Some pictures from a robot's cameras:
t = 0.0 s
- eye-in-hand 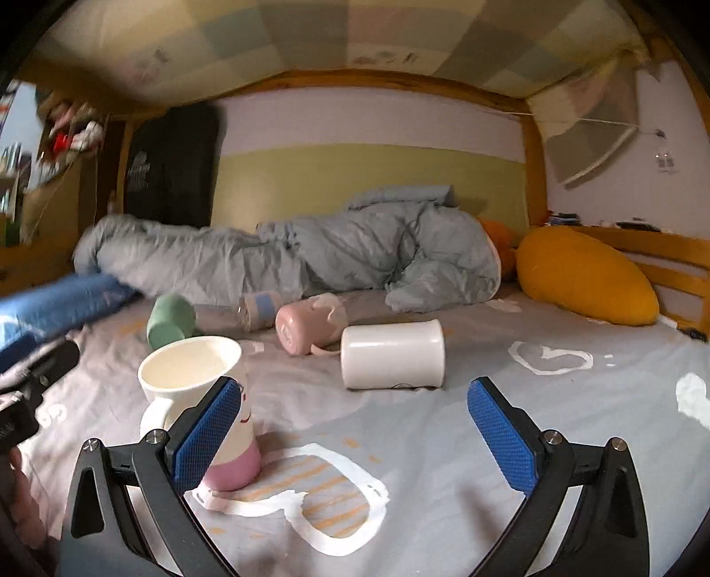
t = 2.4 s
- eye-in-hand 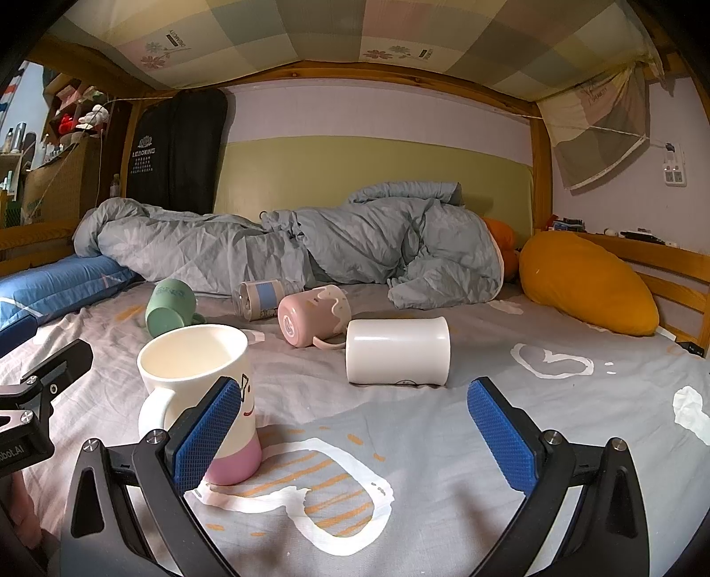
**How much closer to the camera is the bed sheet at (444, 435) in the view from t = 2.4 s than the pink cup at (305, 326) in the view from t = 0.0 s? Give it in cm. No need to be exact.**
18 cm

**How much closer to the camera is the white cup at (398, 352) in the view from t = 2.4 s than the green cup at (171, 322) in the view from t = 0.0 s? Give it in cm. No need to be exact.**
8 cm

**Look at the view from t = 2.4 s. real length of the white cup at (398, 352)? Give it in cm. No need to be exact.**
about 11 cm

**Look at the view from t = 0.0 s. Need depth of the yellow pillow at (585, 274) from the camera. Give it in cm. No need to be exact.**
about 49 cm

